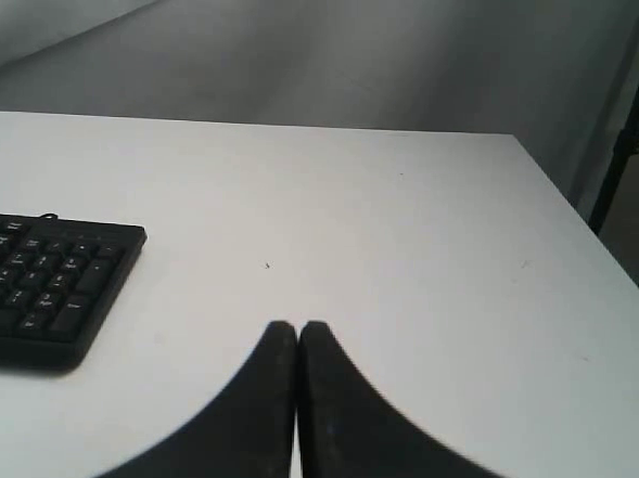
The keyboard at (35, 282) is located 28.0 cm from the end effector's fingertips.
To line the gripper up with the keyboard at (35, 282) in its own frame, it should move 16.3 cm to the left and 7.4 cm down.
